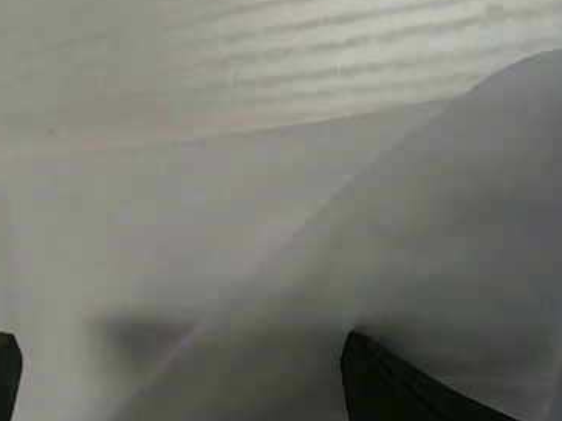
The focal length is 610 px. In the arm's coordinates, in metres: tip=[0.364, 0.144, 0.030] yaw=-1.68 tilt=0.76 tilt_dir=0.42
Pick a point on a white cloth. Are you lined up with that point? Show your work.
White cloth: at (507, 231)
Where the gripper would land, going straight down: (212, 329)
Offset right in the picture: about 0.069 m
Offset up in the picture: about 0.033 m
Picture right, in the arm's axes = (cos(yaw), sin(yaw)) = (cos(-1.68), sin(-1.68)) = (-0.109, -0.994)
Picture up, in the arm's axes = (-sin(yaw), cos(yaw)) = (0.994, -0.109)
Move = offset right * picture right + offset up * picture up = 0.069 * (-0.109, -0.994) + 0.033 * (0.994, -0.109) = (0.025, -0.072) m
Goal = tip + move = (0.364, 0.144) + (0.025, -0.072) = (0.389, 0.072) m
Length of the move = sqrt(0.025^2 + (-0.072)^2) = 0.076 m
Lined up (within 0.02 m)? 0.076 >= 0.02, so no
